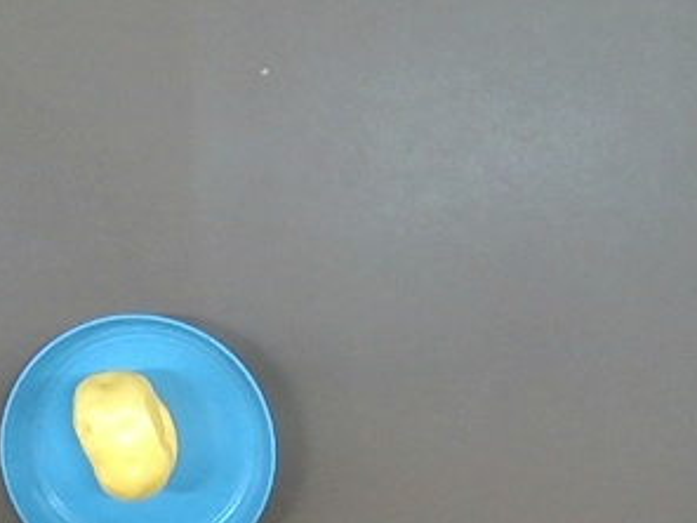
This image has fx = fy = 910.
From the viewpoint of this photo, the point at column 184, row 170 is 25.7 in away.
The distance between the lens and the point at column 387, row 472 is 26.1 in.
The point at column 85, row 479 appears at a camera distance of 25.6 in.
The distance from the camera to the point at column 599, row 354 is 26.1 in.
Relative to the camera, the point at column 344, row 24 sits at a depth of 25.8 in.
